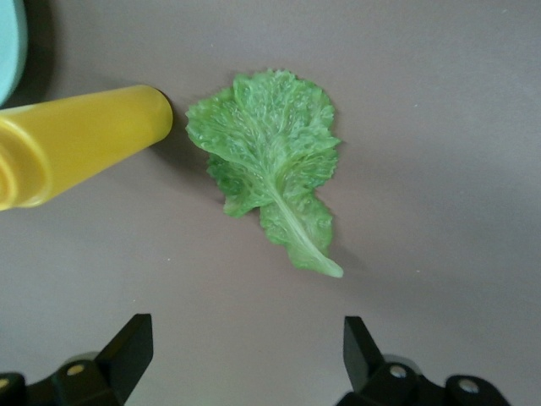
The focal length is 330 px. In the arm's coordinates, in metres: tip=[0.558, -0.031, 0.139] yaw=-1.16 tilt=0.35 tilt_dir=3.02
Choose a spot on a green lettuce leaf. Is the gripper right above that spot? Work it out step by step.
Green lettuce leaf: at (264, 131)
Spot straight below the gripper: (282, 222)
Gap right in the image ≈ -0.016 m
Gap up in the image ≈ 0.071 m
Image right, in the arm's axes = (cos(yaw), sin(yaw)) = (cos(-1.16), sin(-1.16)) = (0.399, -0.917)
Image up, in the arm's axes = (-sin(yaw), cos(yaw)) = (0.917, 0.399)
Move = gap right * image right + gap up * image up = -0.016 * (0.399, -0.917) + 0.071 * (0.917, 0.399) = (0.059, 0.043) m
New position = tip + move = (0.558, -0.031) + (0.059, 0.043) = (0.617, 0.012) m
Distance to move = sqrt(0.059^2 + 0.043^2) = 0.073 m
Lined up (within 0.02 m)? 0.073 >= 0.02, so no
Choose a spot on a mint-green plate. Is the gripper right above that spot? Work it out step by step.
Mint-green plate: at (13, 35)
Spot straight below the gripper: (282, 222)
Gap right in the image ≈ -0.199 m
Gap up in the image ≈ 0.139 m
Image right, in the arm's axes = (cos(yaw), sin(yaw)) = (cos(-1.16), sin(-1.16)) = (0.399, -0.917)
Image up, in the arm's axes = (-sin(yaw), cos(yaw)) = (0.917, 0.399)
Move = gap right * image right + gap up * image up = -0.199 * (0.399, -0.917) + 0.139 * (0.917, 0.399) = (0.048, 0.238) m
New position = tip + move = (0.558, -0.031) + (0.048, 0.238) = (0.606, 0.207) m
Distance to move = sqrt(0.048^2 + 0.238^2) = 0.243 m
Lined up (within 0.02 m)? 0.243 >= 0.02, so no
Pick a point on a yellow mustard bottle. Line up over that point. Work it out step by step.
Yellow mustard bottle: at (57, 143)
Spot straight below the gripper: (282, 222)
Gap right in the image ≈ -0.099 m
Gap up in the image ≈ 0.085 m
Image right, in the arm's axes = (cos(yaw), sin(yaw)) = (cos(-1.16), sin(-1.16)) = (0.399, -0.917)
Image up, in the arm's axes = (-sin(yaw), cos(yaw)) = (0.917, 0.399)
Move = gap right * image right + gap up * image up = -0.099 * (0.399, -0.917) + 0.085 * (0.917, 0.399) = (0.038, 0.125) m
New position = tip + move = (0.558, -0.031) + (0.038, 0.125) = (0.596, 0.094) m
Distance to move = sqrt(0.038^2 + 0.125^2) = 0.131 m
Lined up before the move (within 0.02 m)? 0.131 >= 0.02, so no
